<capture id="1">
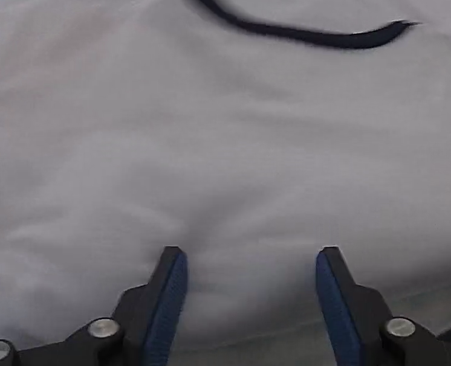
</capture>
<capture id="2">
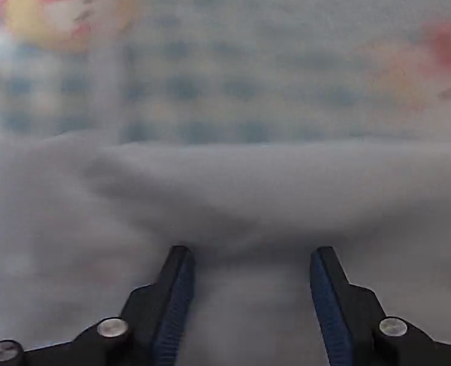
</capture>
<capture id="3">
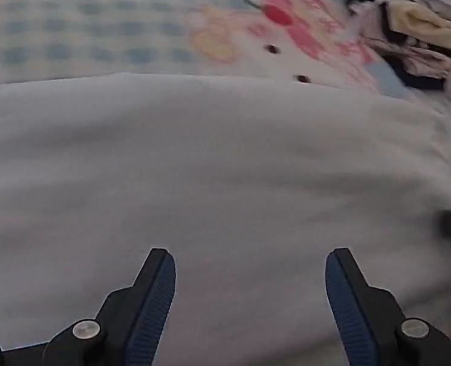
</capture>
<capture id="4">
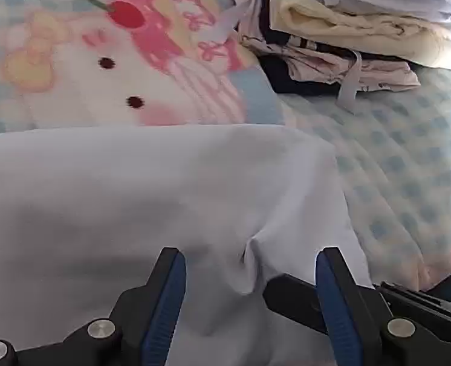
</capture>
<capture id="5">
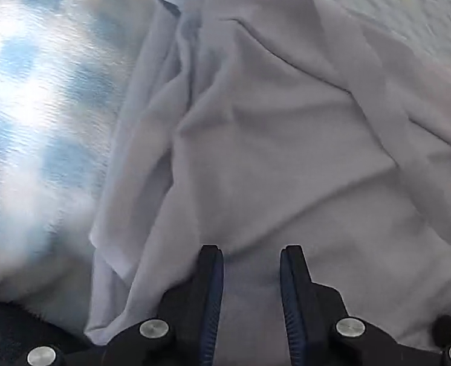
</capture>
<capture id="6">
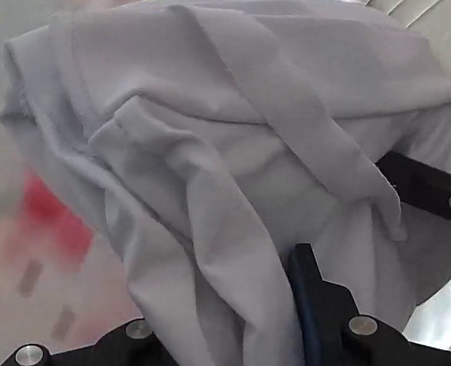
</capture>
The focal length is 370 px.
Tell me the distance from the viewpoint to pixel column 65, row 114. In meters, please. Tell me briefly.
0.114 metres.
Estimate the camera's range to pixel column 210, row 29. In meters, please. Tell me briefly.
Estimated at 0.121 metres.
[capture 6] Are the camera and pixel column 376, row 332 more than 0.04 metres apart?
yes
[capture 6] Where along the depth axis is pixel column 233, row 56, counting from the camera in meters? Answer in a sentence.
Its depth is about 0.121 metres.
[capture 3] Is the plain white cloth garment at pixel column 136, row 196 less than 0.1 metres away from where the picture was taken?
no
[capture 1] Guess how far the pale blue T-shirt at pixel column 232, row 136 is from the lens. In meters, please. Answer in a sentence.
The camera is 0.165 metres from the pale blue T-shirt at pixel column 232, row 136.
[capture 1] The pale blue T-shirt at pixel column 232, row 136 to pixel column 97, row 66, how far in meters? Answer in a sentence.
It's about 0.078 metres.
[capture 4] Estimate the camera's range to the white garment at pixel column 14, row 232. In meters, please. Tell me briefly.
About 0.140 metres from the camera.
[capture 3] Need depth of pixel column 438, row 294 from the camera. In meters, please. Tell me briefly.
About 0.219 metres from the camera.
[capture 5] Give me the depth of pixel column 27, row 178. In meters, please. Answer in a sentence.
Its depth is about 0.107 metres.
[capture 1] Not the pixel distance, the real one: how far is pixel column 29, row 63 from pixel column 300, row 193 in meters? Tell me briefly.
Best guess: 0.146 metres.
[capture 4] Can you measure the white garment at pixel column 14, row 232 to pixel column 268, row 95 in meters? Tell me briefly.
0.213 metres
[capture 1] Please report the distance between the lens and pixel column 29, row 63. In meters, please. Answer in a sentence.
That's 0.163 metres.
